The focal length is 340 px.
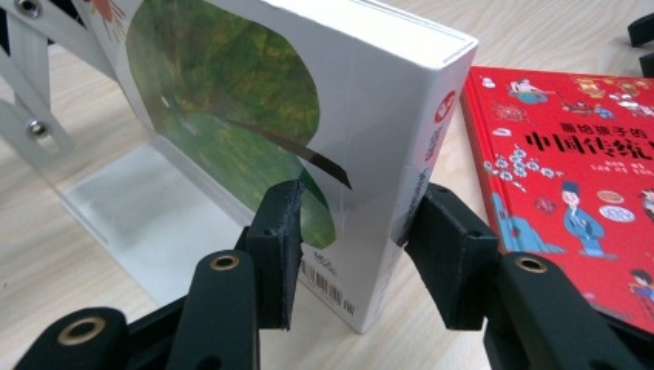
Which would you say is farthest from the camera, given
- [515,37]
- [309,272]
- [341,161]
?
[515,37]

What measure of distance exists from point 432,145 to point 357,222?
0.028 metres

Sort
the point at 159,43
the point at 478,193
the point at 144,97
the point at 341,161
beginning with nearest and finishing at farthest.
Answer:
1. the point at 341,161
2. the point at 159,43
3. the point at 144,97
4. the point at 478,193

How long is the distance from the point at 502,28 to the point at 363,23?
364 mm

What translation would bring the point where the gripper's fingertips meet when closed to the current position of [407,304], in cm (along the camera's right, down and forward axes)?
(2.9, 4.9, 4.5)

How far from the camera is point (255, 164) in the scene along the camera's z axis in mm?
114

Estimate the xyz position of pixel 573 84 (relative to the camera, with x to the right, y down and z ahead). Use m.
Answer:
(0.195, -0.080, 0.263)

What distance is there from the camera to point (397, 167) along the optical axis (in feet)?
0.222

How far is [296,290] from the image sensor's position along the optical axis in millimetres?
162

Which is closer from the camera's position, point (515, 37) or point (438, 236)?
point (438, 236)

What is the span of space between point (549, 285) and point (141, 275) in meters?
0.171

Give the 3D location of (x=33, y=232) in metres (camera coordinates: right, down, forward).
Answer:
(-0.161, 0.026, 0.182)

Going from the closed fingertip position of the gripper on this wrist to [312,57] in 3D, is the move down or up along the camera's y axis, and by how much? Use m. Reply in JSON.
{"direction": "up", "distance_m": 0.033}

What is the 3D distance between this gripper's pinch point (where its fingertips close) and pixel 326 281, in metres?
0.036

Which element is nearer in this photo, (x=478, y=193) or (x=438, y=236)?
(x=438, y=236)

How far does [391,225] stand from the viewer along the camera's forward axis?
3.13 inches

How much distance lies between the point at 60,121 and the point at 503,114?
0.321 m

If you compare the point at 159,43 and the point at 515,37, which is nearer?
the point at 159,43

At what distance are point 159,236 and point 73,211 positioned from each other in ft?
0.189

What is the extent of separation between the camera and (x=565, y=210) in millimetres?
181

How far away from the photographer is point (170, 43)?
108 millimetres

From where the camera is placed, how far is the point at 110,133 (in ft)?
0.767

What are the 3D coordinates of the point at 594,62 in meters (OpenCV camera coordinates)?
(0.247, -0.113, 0.306)

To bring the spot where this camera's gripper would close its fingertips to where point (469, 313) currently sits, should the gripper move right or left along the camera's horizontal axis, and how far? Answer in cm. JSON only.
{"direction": "right", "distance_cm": 2.3}

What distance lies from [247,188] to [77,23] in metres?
0.122

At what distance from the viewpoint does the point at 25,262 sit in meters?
0.170

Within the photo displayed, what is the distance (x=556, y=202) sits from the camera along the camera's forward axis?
185mm
